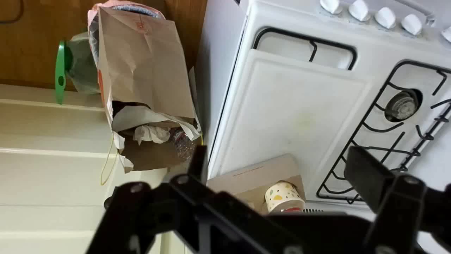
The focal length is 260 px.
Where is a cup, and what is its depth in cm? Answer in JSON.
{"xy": [282, 194], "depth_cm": 55.8}
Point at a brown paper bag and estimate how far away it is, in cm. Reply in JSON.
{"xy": [147, 63], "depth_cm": 67.5}
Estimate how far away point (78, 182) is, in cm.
96.5
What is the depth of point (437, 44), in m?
0.537
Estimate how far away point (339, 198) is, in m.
0.827
